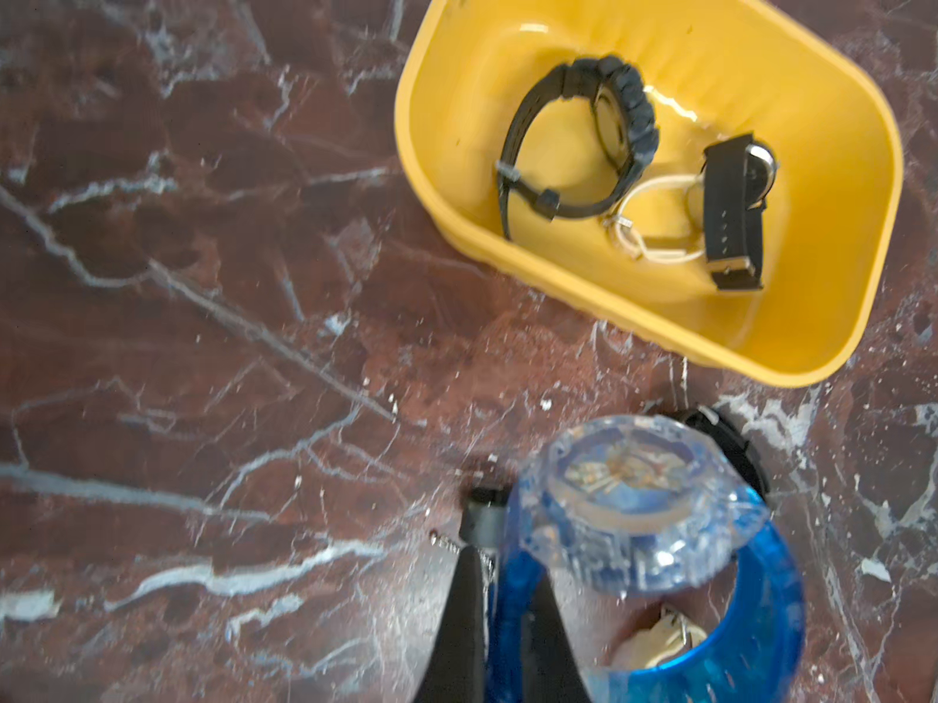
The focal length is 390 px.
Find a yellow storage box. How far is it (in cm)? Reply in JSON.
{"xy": [738, 71], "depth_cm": 22.2}
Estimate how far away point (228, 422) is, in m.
0.200
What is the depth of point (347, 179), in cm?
21.6
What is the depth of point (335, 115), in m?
0.216
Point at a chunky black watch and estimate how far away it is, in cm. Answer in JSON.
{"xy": [605, 79], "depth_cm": 19.8}
